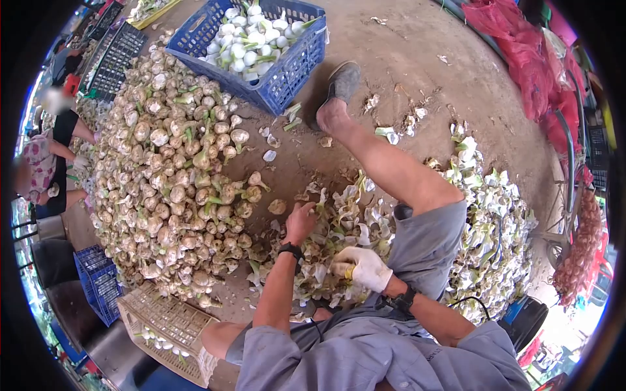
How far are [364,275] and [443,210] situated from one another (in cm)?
19.3

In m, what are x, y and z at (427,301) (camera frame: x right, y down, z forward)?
(0.219, 0.200, 0.316)

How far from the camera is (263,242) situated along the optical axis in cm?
67.8

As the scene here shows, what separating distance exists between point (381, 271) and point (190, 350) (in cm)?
76.8

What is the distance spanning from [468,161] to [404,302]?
0.598 m

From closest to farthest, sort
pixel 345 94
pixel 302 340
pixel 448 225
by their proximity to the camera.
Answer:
pixel 448 225
pixel 302 340
pixel 345 94

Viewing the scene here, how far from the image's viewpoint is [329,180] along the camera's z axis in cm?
65.2

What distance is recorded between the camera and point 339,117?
52.1 cm

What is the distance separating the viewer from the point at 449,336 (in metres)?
0.268

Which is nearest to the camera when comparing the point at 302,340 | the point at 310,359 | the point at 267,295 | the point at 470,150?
the point at 310,359

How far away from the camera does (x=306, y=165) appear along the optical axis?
0.651 metres

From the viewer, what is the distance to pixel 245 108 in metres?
0.617

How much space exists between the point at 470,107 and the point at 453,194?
2.089ft

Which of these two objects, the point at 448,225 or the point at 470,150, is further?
the point at 470,150

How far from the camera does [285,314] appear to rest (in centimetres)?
37.7

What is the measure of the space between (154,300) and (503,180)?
1737 mm

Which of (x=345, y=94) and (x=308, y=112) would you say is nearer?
(x=345, y=94)

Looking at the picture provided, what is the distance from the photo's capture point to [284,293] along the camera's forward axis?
1.334 feet

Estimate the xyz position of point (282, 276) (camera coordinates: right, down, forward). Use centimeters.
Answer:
(-8.0, 17.4, 43.1)

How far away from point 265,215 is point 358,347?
1.671 feet

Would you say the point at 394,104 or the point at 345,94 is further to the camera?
the point at 394,104

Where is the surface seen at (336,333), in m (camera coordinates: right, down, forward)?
(0.044, 0.309, 0.391)

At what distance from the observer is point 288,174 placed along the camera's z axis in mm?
654
